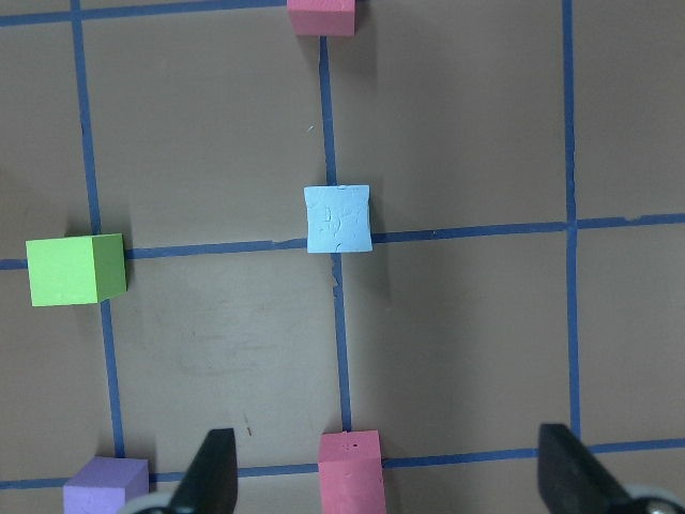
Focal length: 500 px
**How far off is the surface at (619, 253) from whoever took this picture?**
0.507 m

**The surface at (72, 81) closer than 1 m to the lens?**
yes

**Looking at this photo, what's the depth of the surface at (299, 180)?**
0.501 m

